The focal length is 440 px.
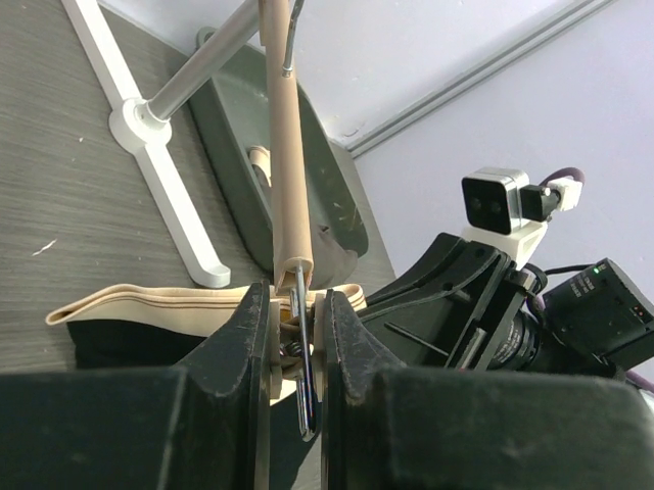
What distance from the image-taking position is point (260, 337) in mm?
97

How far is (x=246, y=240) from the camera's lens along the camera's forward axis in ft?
1.721

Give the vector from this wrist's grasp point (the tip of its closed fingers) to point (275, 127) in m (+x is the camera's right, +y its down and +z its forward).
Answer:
(-0.010, -0.066, 0.029)

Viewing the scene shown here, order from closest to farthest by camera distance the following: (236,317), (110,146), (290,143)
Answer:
(236,317) → (290,143) → (110,146)

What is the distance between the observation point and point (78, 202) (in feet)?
1.198

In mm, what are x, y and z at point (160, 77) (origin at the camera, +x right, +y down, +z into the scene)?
(-209, -212, 542)

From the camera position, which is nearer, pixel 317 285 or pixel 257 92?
pixel 317 285

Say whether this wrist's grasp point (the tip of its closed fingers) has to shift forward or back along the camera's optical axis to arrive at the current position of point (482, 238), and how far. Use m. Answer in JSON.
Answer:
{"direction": "forward", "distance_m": 0.179}

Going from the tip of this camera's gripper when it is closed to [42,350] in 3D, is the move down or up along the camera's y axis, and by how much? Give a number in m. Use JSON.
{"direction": "down", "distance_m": 0.055}

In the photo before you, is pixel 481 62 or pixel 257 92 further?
pixel 481 62

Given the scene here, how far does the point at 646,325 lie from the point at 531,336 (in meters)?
0.069

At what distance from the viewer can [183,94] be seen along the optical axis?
1.350 feet

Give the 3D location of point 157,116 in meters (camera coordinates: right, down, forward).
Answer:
(-0.169, -0.128, 0.429)

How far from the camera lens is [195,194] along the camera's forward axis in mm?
498

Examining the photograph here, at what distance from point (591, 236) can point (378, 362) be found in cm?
82.7

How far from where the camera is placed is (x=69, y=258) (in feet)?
1.107

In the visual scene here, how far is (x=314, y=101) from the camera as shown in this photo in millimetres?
854

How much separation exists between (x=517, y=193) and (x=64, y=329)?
335mm

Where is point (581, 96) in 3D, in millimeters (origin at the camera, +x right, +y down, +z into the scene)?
(460, -269, 821)

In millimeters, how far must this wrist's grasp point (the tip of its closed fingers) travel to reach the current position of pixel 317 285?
374

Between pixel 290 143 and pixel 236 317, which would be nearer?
pixel 236 317

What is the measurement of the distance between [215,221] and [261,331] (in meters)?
0.425

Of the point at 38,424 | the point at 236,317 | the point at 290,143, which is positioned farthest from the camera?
the point at 290,143

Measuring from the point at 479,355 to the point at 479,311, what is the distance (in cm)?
2.8

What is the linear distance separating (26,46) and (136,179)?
153mm

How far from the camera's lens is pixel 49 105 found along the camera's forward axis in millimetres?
382

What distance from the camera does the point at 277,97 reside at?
0.186 m
